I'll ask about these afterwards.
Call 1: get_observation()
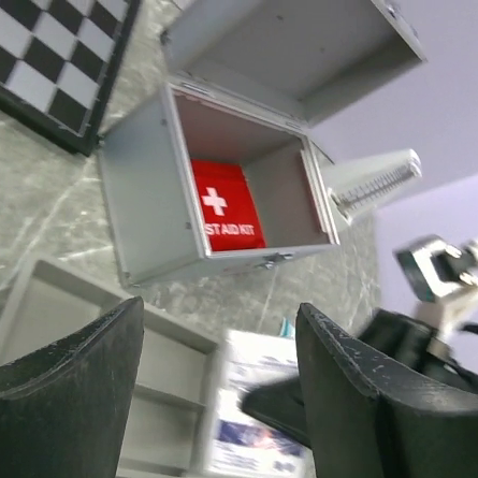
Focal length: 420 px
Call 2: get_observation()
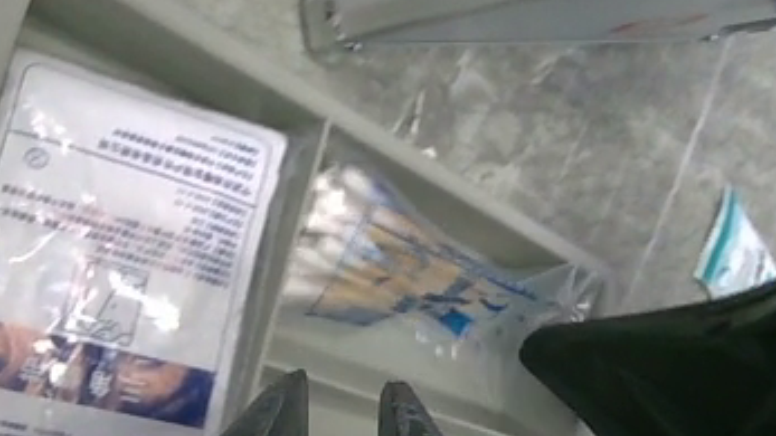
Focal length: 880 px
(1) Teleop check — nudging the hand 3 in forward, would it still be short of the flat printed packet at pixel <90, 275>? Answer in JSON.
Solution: {"estimate": false}
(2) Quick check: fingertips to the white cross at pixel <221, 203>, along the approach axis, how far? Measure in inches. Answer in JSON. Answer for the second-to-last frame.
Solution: {"estimate_in": 11.6}
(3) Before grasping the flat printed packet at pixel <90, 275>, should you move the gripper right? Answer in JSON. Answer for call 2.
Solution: {"estimate": false}
